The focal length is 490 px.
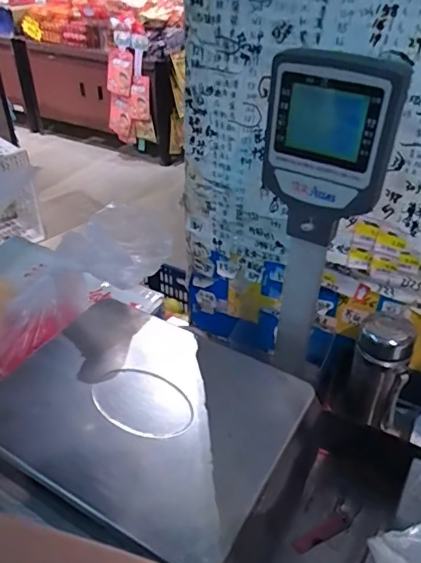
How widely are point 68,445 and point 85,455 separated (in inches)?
0.94

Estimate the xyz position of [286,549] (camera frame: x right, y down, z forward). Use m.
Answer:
(0.096, 0.338, 0.613)

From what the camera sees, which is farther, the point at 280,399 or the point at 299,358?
the point at 299,358

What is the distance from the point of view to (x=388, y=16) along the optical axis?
0.497m

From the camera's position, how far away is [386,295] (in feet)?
2.239

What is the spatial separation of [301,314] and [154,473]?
0.261 meters

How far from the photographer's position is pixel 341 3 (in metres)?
0.508

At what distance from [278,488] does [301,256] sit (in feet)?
0.832

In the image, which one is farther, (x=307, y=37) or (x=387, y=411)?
(x=387, y=411)

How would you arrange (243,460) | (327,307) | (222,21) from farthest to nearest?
(327,307) > (222,21) > (243,460)

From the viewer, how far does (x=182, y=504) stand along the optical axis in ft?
1.551

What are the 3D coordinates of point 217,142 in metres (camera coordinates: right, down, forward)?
(0.009, -0.188, 0.667)

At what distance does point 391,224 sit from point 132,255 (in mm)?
357

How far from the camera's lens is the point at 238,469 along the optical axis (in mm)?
509

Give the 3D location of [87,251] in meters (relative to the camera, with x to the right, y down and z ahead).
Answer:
(-0.174, -0.042, 0.696)

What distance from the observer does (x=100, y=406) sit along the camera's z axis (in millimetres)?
567

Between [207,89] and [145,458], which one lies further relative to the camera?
[207,89]

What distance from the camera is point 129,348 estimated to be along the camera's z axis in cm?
63.6

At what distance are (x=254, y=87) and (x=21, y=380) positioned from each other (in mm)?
456

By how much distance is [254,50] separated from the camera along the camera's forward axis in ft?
1.900

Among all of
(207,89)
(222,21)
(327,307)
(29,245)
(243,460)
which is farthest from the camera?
(29,245)

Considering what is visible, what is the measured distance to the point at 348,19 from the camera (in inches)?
20.17

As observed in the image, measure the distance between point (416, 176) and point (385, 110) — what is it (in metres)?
0.170
